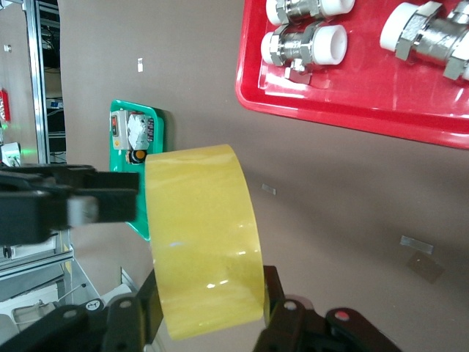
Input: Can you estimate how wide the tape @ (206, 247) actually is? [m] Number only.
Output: 0.044
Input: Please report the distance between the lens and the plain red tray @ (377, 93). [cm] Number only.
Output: 31.7
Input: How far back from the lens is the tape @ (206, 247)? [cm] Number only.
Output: 11.9
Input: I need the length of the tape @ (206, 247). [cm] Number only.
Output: 8.7
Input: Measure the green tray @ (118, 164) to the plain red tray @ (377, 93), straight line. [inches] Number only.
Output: 28.1
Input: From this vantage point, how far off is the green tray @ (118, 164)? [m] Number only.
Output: 0.823
